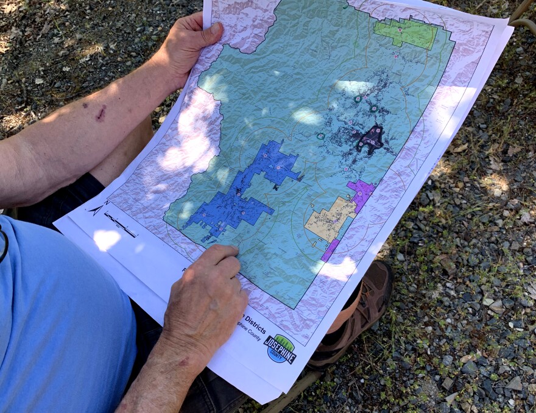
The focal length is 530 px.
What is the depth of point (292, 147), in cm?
75.4
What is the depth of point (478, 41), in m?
0.665
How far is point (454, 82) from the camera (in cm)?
68.3
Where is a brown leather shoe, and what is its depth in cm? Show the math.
Position in the image: (359, 317)
Edge pixels: (318, 369), (390, 268)
Size in the image = sqrt((390 - 318)^2 + (369 - 268)^2) = 124 px
Real size ≈ 24.0 cm
Distance = focal length * real size / size in the image = 530 * 24.0 / 124 = 102.6 cm
